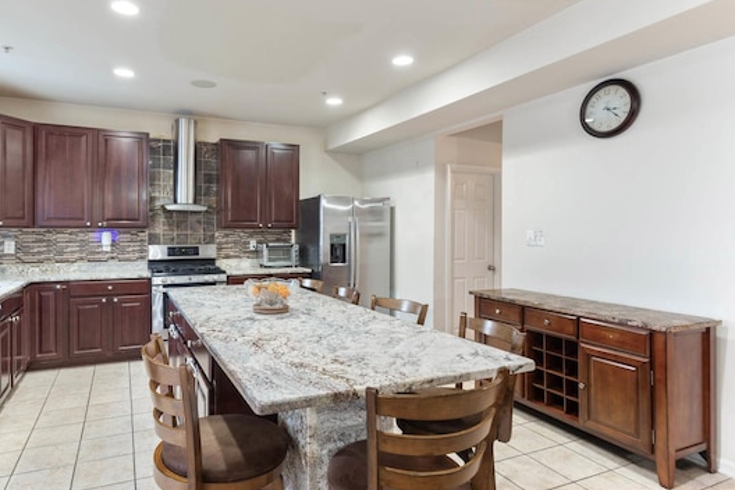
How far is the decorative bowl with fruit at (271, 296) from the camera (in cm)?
248.2
